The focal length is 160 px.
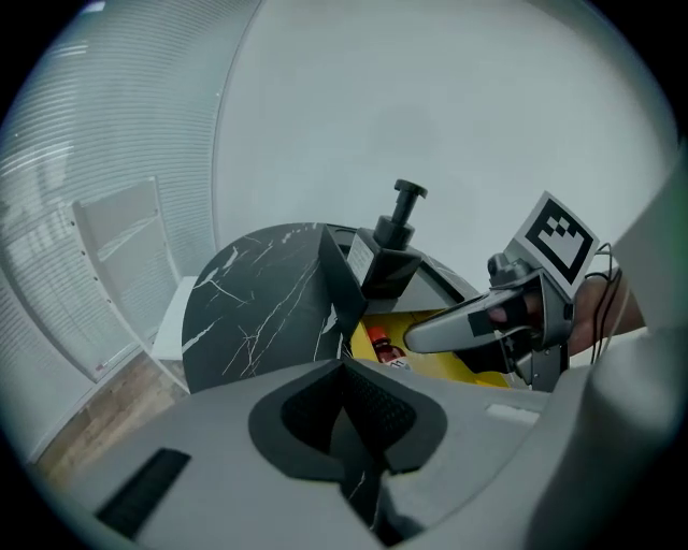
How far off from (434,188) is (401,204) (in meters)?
0.618

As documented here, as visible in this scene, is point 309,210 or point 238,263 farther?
point 309,210

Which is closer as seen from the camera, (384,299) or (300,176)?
(384,299)

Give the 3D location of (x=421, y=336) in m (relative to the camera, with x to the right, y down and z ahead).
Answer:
(0.068, 0.054, 0.128)

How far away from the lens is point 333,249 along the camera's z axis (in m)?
0.280

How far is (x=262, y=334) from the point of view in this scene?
0.189 meters

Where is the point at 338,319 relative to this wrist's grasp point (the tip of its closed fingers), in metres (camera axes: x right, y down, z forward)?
(-0.016, 0.015, 0.133)

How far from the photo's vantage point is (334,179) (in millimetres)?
707

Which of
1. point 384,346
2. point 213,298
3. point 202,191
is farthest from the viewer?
point 202,191

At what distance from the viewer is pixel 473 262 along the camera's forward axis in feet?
2.161

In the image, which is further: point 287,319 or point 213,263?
point 213,263

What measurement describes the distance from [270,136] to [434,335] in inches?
41.14

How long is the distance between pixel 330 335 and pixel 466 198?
0.772m

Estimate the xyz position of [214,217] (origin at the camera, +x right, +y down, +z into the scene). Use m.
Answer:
(-0.796, -0.356, 0.816)

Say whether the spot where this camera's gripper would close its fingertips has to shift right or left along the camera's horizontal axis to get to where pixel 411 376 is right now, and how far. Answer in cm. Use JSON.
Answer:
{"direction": "right", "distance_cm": 2.7}

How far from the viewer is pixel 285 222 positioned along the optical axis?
86.4 centimetres

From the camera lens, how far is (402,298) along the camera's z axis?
22.2 cm

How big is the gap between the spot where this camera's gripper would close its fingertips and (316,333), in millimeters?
117

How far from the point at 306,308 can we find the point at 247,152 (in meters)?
0.969

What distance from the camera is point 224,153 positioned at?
2.135 ft

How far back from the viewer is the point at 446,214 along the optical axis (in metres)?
0.624

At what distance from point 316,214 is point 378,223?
693mm

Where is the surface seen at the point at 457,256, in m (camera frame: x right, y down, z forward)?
(0.542, -0.090, 0.678)

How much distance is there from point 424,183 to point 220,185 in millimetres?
1086

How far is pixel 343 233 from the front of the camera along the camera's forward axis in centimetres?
34.4

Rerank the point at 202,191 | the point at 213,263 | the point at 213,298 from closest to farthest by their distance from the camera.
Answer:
the point at 213,298 → the point at 213,263 → the point at 202,191

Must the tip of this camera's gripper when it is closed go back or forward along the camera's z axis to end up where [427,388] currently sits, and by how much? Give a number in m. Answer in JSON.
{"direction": "back", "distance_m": 0.051}
